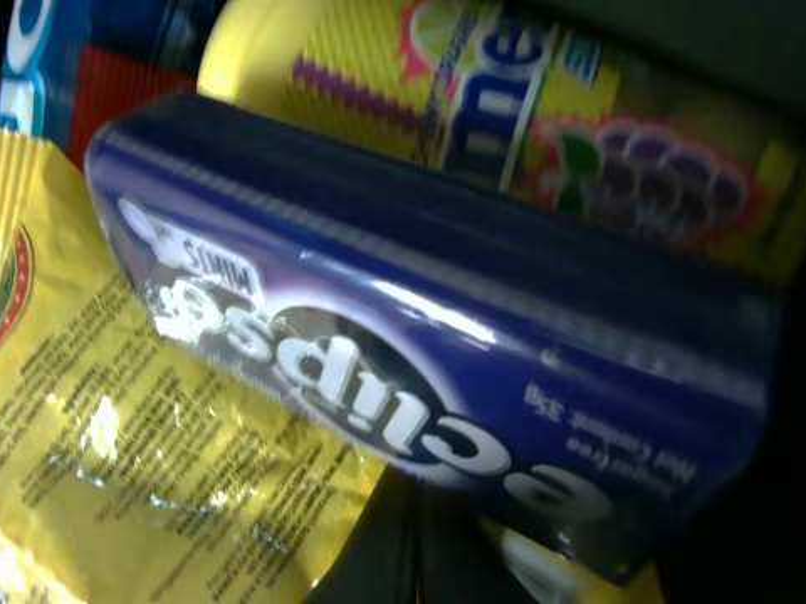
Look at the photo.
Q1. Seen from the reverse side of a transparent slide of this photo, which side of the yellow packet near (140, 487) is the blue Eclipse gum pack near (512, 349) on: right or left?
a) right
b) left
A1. b)

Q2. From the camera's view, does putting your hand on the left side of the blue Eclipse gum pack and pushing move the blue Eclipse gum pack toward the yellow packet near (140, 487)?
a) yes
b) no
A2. b)

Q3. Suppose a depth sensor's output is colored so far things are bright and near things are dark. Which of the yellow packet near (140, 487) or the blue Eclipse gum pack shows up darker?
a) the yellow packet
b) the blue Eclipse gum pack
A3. b)

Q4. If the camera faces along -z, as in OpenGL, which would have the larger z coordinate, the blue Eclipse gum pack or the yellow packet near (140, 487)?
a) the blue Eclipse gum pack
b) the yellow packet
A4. a)

